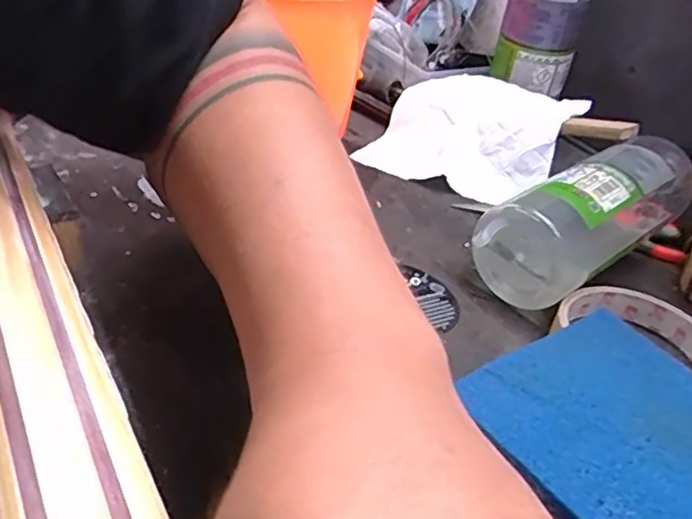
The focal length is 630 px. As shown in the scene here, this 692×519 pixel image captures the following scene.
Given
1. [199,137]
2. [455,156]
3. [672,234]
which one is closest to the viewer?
[199,137]

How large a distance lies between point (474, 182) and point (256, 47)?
24.9 centimetres

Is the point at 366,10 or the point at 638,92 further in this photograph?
the point at 638,92

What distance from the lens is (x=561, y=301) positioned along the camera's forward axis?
0.359 metres

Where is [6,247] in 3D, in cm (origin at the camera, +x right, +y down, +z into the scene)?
(-13.8, -0.5, 25.1)

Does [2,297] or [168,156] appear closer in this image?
[2,297]

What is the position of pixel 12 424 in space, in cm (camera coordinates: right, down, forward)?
(-10.3, 5.1, 19.2)

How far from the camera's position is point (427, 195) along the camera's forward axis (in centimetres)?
48.6

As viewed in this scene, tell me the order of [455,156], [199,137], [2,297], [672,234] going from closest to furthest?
[2,297], [199,137], [672,234], [455,156]

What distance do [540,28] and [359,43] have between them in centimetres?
15.1

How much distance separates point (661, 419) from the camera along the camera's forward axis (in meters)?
0.238

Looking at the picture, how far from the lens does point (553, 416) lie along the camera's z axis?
24.0cm

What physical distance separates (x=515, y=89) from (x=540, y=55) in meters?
0.039

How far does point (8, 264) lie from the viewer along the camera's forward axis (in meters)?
0.243

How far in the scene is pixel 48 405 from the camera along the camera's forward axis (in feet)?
0.650

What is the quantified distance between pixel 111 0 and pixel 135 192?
8.08 inches

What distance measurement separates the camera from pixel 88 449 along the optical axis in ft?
0.617

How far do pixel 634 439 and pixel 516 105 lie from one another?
0.339 m

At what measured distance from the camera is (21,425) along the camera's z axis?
192 mm

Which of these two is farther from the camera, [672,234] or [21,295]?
[672,234]

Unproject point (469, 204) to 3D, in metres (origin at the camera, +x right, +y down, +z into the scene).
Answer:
(0.090, -0.040, 0.470)

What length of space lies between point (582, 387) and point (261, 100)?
178mm

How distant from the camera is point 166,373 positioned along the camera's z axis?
0.320m
